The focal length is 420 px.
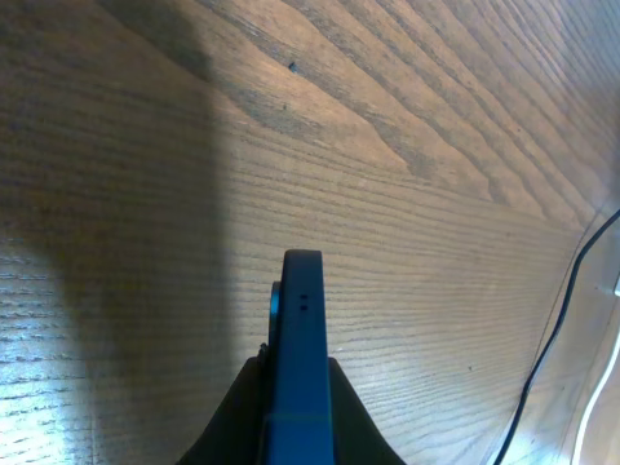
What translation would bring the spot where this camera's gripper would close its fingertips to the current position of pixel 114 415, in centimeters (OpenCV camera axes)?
(-5.4, 2.1, 2.7)

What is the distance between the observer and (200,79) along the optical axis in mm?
115

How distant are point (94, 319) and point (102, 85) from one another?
6.1cm

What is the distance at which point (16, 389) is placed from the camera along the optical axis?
0.10 metres

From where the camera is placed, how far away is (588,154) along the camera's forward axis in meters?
0.35

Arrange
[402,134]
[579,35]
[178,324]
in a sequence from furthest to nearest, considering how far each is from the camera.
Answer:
[579,35]
[402,134]
[178,324]

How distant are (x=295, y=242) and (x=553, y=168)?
0.782 feet

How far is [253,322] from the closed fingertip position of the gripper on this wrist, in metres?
0.06

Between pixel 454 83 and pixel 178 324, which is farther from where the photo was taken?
pixel 454 83

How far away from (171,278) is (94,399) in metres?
0.04

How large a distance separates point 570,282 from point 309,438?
16.28 inches

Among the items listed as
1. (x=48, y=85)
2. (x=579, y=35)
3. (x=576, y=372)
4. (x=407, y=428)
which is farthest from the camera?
(x=576, y=372)

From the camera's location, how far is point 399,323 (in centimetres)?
21.6

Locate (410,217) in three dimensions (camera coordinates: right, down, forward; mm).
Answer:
(47, -7, 199)

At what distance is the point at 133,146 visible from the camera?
0.352 ft

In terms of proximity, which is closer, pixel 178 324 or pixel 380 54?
pixel 178 324

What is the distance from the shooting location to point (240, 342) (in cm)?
14.8

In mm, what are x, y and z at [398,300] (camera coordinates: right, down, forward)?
(44, 34, 210)

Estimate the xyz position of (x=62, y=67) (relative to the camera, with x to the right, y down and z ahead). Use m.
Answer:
(-0.056, -0.037, 0.093)

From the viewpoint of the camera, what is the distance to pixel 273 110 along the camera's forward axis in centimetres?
13.4

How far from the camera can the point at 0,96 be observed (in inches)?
3.40

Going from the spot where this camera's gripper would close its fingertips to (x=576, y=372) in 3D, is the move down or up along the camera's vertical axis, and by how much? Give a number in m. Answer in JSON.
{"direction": "down", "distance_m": 0.133}

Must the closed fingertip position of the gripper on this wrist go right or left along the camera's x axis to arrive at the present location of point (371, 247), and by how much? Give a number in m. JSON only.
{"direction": "right", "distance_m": 0.031}

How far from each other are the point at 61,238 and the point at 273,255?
0.223 feet

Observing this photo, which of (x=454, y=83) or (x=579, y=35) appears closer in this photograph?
(x=454, y=83)

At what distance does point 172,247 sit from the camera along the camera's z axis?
0.399ft

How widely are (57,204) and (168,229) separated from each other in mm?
30
